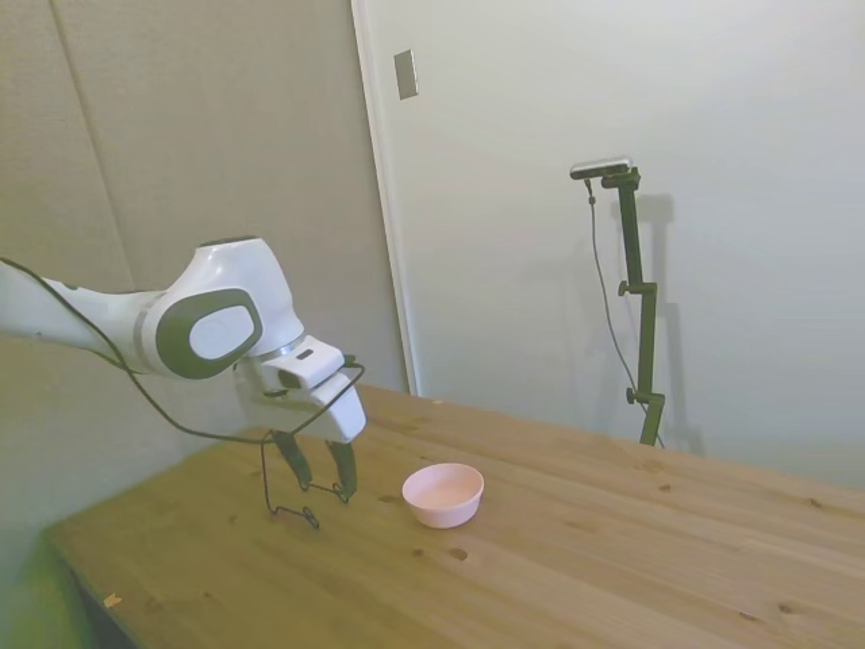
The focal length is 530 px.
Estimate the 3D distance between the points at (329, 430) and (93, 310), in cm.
28.2
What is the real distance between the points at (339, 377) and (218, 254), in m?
0.190
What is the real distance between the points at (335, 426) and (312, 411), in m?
0.037
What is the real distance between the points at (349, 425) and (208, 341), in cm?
18.2
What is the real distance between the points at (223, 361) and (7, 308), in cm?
19.1
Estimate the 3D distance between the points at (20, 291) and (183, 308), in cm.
14.4
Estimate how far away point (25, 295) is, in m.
0.503
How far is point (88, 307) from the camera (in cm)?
55.8
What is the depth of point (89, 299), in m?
0.560
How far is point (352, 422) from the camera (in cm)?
61.9
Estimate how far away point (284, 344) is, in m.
0.622
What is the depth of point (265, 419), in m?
0.703
